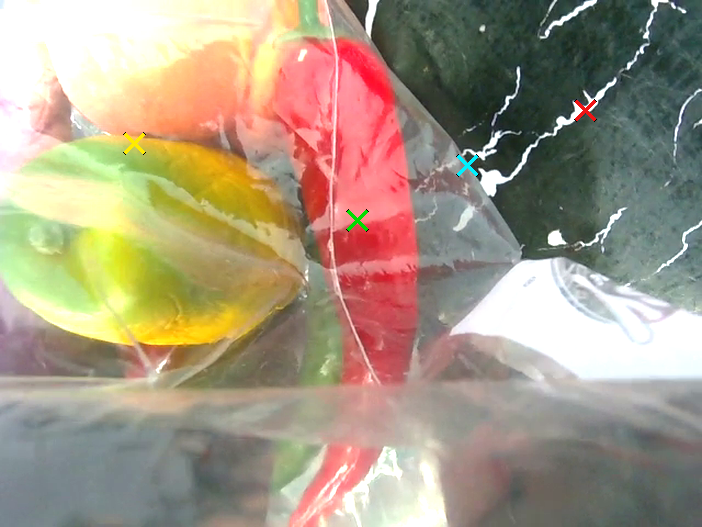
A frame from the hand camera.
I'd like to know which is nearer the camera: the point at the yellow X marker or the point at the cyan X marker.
point at the yellow X marker

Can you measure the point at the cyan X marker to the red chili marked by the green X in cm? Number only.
6.0

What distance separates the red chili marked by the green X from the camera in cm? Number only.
12.0

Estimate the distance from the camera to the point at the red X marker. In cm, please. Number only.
14.0

